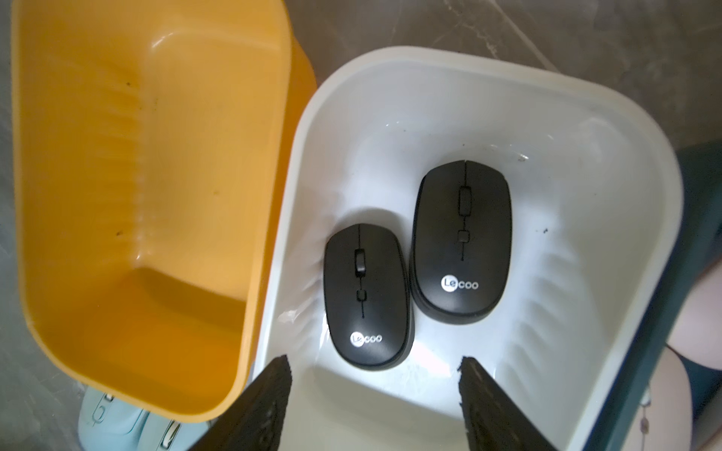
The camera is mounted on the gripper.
> Which way should I jog the tool to line it up with the white bin at x=410, y=110, left or right?
right
> Say how the jaws should travel, in their own frame, to arrive at the black mouse at x=462, y=217. I need it in metres. A rough figure will do. Positive means left and up and forward.
-0.05, 0.03, 0.06
> Find the depth of the white bin at x=410, y=110. I need it in metres. A rough figure will do.
0.15
> Vertically, in the tool's frame, how far is it from the tool tip's line to the white bin at x=410, y=110? I need it in metres. A rough figure will do. Use signs: + is up.
0.08
